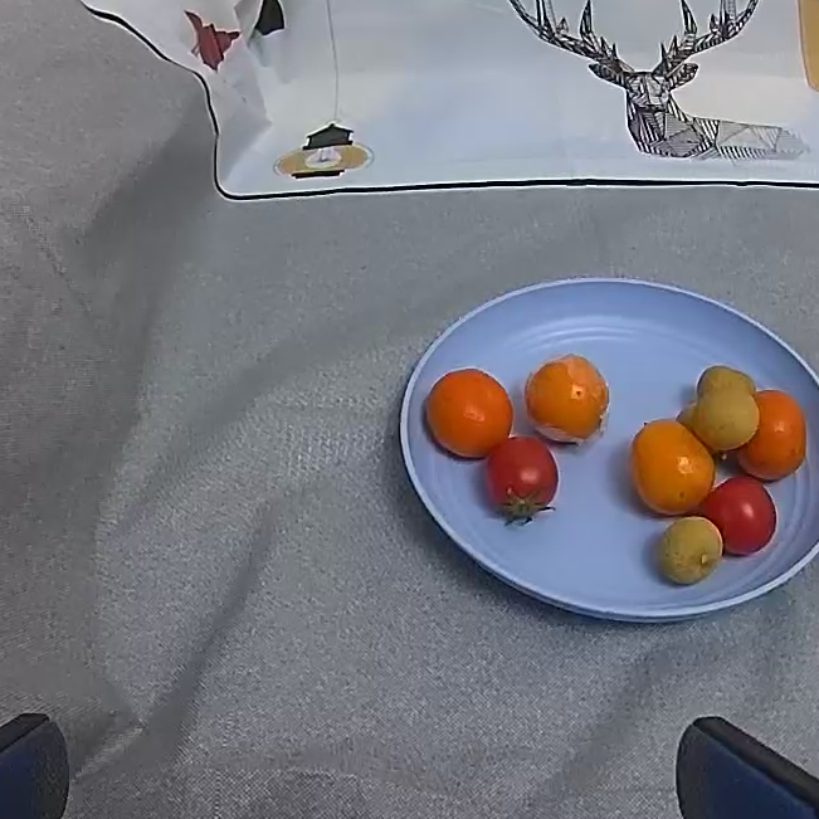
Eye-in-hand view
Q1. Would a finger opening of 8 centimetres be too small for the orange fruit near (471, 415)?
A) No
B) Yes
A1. A) No

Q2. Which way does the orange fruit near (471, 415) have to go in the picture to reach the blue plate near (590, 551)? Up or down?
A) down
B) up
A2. A) down

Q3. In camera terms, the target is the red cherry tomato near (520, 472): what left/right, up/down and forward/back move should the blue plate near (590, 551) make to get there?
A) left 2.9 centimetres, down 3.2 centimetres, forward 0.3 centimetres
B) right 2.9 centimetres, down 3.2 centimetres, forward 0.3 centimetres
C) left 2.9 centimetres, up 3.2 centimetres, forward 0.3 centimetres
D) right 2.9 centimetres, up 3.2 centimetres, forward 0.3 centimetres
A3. C) left 2.9 centimetres, up 3.2 centimetres, forward 0.3 centimetres

